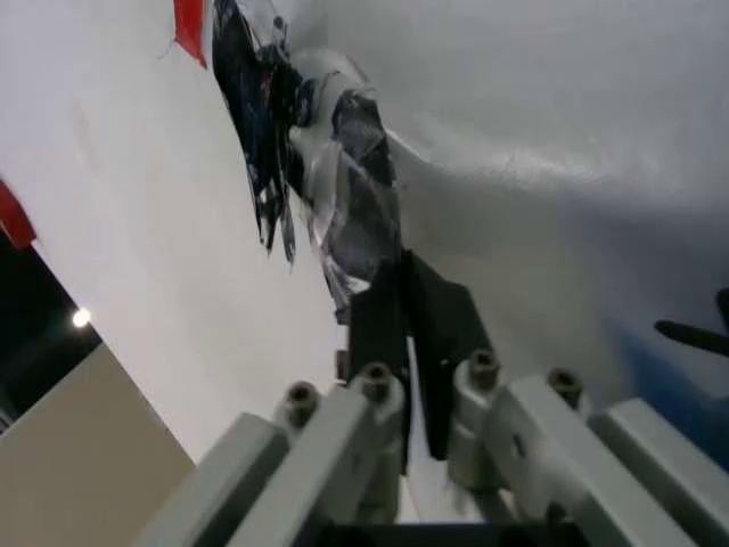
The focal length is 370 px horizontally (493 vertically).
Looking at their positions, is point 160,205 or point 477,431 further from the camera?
point 160,205

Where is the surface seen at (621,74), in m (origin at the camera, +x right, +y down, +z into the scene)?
(0.076, -0.044, 0.105)

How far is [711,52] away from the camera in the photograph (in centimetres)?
9.3

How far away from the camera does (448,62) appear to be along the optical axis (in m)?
0.135

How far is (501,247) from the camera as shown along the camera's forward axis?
146 mm

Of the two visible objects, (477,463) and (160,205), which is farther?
(160,205)

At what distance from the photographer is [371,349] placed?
10.2 cm

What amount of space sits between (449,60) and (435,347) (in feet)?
0.271

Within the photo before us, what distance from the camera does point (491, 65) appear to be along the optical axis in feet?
0.415

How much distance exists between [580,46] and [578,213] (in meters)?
0.039

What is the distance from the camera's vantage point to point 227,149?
9.83 inches

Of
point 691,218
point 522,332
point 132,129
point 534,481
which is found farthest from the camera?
point 132,129

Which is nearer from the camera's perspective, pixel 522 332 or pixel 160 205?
pixel 522 332

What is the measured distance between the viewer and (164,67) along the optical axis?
0.255 metres

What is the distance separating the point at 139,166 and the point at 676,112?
388 millimetres

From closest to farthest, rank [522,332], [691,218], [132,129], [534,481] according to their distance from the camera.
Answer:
[534,481]
[691,218]
[522,332]
[132,129]

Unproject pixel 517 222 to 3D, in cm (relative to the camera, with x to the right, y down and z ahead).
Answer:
(5.9, -1.5, 13.7)

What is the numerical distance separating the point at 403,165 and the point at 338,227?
0.045 metres

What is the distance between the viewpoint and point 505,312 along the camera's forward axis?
157 mm

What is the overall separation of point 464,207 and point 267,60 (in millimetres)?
88

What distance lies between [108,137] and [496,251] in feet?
1.247

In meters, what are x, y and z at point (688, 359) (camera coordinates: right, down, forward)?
(0.107, 0.020, 0.118)

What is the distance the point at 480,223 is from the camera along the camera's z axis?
14.8 cm
